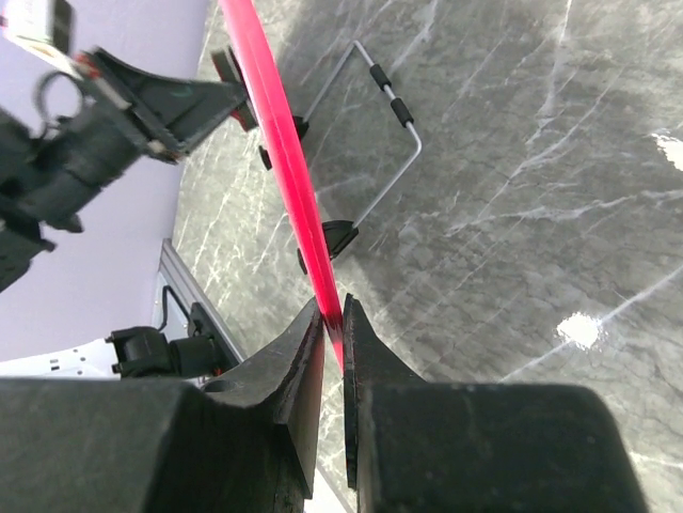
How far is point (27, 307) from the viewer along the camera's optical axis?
740 mm

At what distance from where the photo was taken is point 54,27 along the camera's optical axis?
12.43 inches

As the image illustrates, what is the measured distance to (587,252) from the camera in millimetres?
252

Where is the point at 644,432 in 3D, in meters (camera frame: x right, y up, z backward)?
(0.165, -0.100, -0.233)

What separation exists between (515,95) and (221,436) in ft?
0.982

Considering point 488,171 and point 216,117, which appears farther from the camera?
point 216,117

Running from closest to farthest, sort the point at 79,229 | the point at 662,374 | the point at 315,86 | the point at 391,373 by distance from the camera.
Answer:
the point at 391,373 < the point at 662,374 < the point at 79,229 < the point at 315,86

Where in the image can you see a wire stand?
(400, 111)

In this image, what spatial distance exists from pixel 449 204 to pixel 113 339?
483 millimetres

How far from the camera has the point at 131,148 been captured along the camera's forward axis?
34.1 cm

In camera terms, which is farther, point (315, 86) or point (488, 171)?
point (315, 86)

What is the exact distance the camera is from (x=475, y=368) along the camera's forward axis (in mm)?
313

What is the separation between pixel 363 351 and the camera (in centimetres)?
9.4

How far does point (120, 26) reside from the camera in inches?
24.20

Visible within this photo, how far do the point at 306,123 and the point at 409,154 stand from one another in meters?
0.151

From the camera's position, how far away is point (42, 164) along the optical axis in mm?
324

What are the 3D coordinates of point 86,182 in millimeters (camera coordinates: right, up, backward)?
(-215, 59, -341)

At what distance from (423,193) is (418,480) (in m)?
0.326
